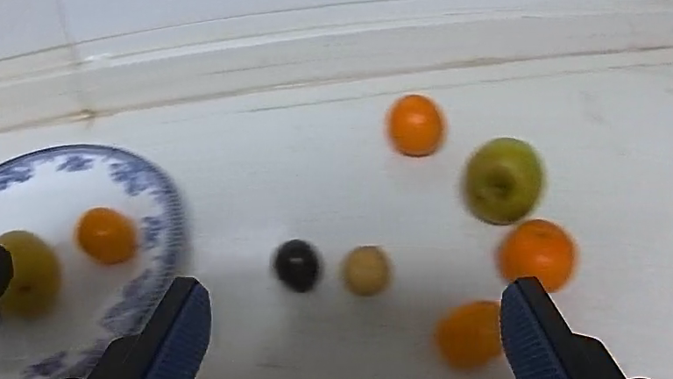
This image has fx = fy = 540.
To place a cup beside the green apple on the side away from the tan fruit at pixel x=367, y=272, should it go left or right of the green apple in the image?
right
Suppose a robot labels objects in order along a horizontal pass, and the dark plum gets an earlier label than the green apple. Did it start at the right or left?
left
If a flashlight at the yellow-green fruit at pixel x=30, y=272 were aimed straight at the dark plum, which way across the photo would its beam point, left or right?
right
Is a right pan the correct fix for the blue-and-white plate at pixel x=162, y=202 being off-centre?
no
